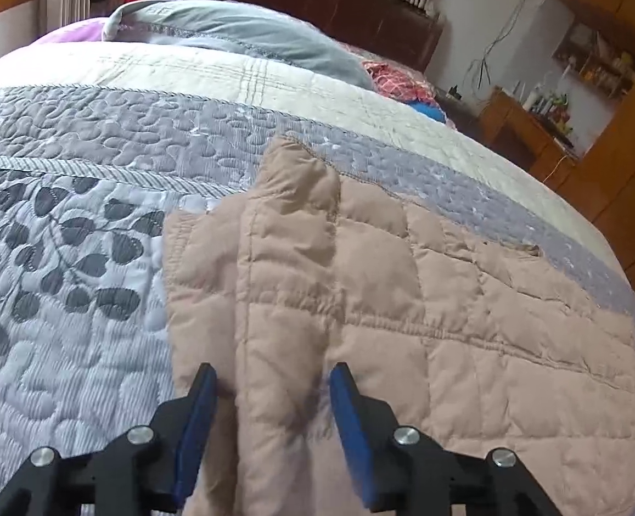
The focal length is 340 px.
In this image, the depth of the jacket seen at (382, 315) is roughly 0.153 meters.
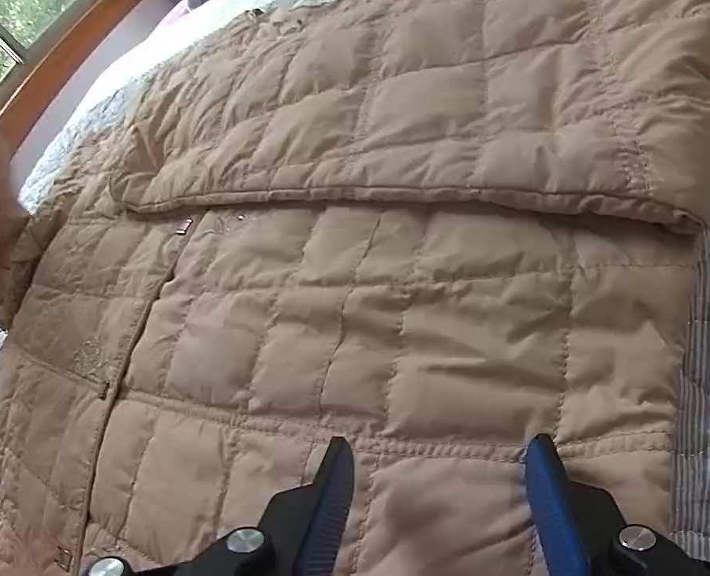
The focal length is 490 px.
In this image, the depth of the tan quilted jacket seen at (407, 227) is roughly 0.170 meters.
